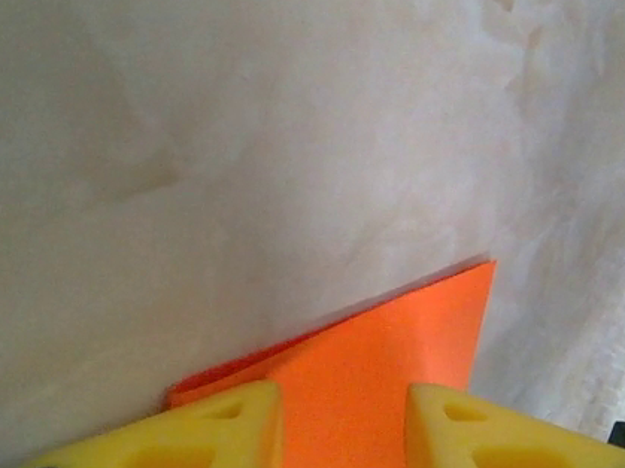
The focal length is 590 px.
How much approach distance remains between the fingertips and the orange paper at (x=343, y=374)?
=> about 17 millimeters
